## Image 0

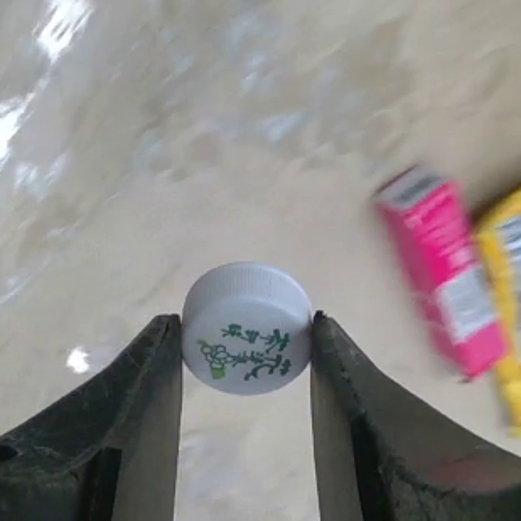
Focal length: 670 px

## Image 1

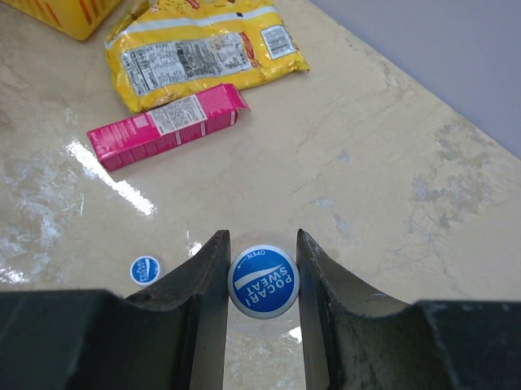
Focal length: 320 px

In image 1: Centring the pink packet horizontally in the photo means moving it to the right.
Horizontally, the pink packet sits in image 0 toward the right.
